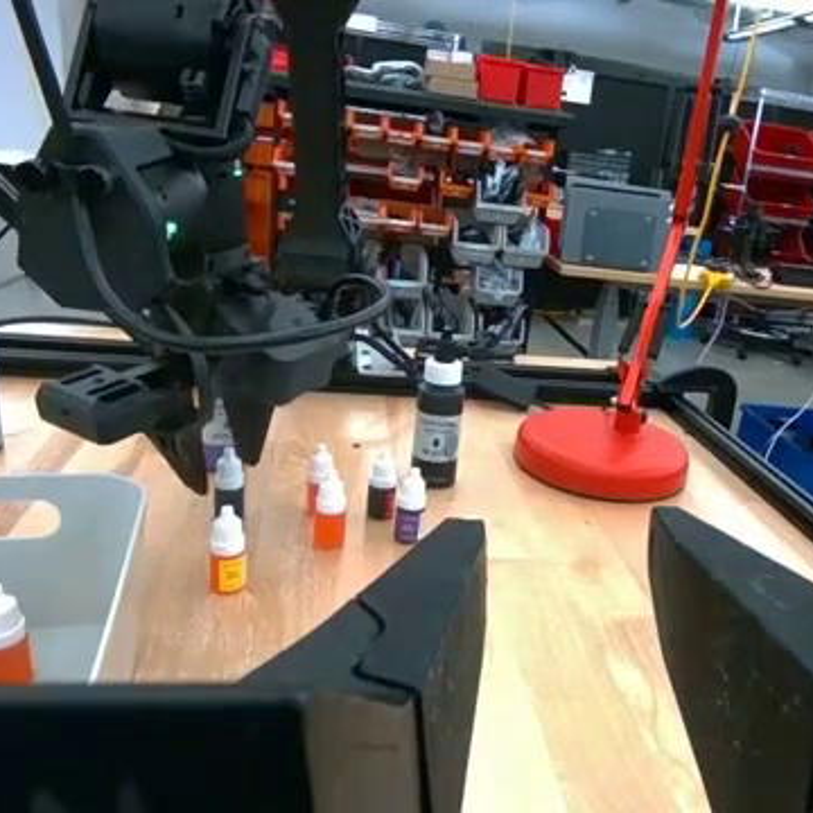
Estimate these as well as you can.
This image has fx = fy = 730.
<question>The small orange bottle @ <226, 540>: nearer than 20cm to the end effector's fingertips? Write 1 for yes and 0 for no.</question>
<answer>0</answer>
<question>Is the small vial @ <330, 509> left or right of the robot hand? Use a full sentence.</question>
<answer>Relative to the gripper, the small vial @ <330, 509> is on the left.</answer>
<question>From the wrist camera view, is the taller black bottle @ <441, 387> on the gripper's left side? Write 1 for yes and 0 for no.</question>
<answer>1</answer>
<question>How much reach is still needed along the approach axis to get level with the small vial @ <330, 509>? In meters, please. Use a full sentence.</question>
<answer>Counting only the direction the gripper points, the small vial @ <330, 509> is ahead of the jaw tips by 0.30m.</answer>
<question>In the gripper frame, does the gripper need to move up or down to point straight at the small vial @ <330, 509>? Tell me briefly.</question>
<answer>It's down in the gripper's frame.</answer>
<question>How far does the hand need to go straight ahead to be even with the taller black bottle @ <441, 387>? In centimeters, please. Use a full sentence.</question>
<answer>Looking down the gripper's axis, the fingertips are behind the taller black bottle @ <441, 387> by 40cm.</answer>
